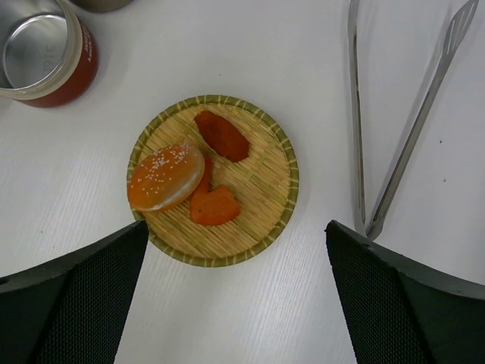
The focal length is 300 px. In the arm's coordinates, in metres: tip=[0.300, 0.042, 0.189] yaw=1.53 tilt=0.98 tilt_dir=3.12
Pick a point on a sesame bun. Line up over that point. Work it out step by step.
Sesame bun: at (165, 178)
Where the gripper would land: (240, 220)
Offset right in the picture ~ -0.068 m
Offset up in the picture ~ 0.037 m
Picture right, in the arm's axes = (cos(yaw), sin(yaw)) = (cos(1.53), sin(1.53)) = (0.041, 0.999)
Picture up, in the arm's axes = (-sin(yaw), cos(yaw)) = (-0.999, 0.041)
Move = offset right * picture right + offset up * picture up = -0.068 * (0.041, 0.999) + 0.037 * (-0.999, 0.041) = (-0.040, -0.066) m
New position = tip + move = (0.300, 0.042) + (-0.040, -0.066) = (0.260, -0.024) m
Length of the move = sqrt((-0.040)**2 + (-0.066)**2) = 0.077 m
Lined up to begin with (within 0.02 m)? 0.077 >= 0.02, so no
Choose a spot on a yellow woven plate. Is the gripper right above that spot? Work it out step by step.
Yellow woven plate: at (263, 181)
Where the gripper would land: (240, 220)
Offset right in the picture ~ 0.023 m
Offset up in the picture ~ 0.040 m
Picture right, in the arm's axes = (cos(yaw), sin(yaw)) = (cos(1.53), sin(1.53)) = (0.041, 0.999)
Picture up, in the arm's axes = (-sin(yaw), cos(yaw)) = (-0.999, 0.041)
Move = offset right * picture right + offset up * picture up = 0.023 * (0.041, 0.999) + 0.040 * (-0.999, 0.041) = (-0.039, 0.025) m
New position = tip + move = (0.300, 0.042) + (-0.039, 0.025) = (0.261, 0.067) m
Length of the move = sqrt((-0.039)**2 + 0.025**2) = 0.046 m
Lined up (within 0.02 m)? 0.046 >= 0.02, so no
